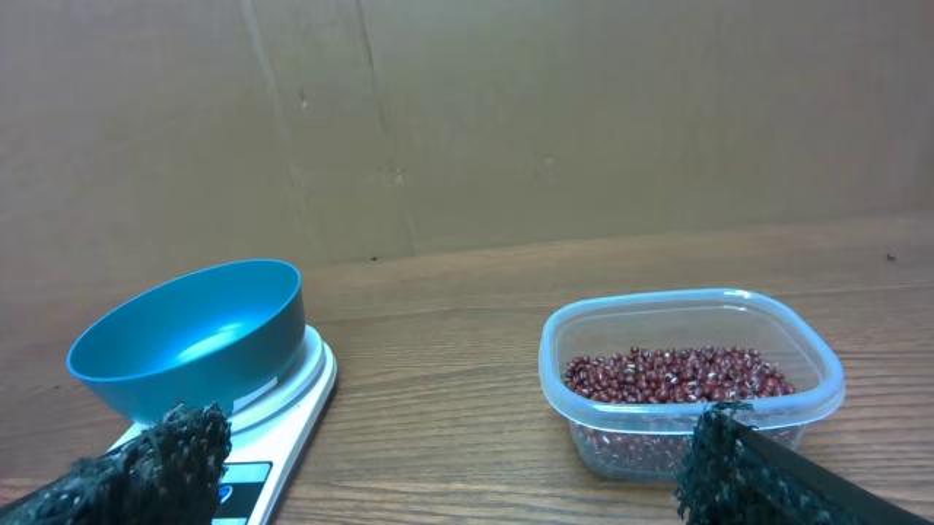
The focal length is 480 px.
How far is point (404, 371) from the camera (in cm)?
42.4
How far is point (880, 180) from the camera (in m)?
0.534
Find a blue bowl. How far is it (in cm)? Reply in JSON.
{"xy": [238, 306], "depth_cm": 44.1}
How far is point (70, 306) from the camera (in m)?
0.693
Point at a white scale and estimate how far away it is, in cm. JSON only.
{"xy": [278, 413], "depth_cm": 35.6}
